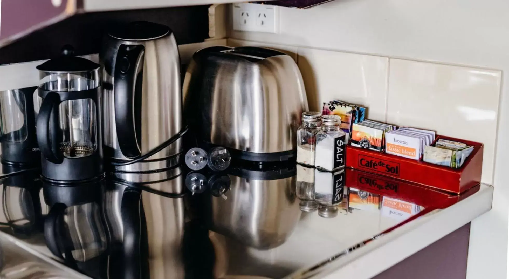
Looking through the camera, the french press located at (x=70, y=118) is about 1.38 m away.
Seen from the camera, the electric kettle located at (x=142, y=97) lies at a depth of 1.36 m.
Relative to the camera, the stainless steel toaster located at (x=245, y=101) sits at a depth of 1.43 m.
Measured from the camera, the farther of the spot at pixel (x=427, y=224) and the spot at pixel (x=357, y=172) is the spot at pixel (x=357, y=172).
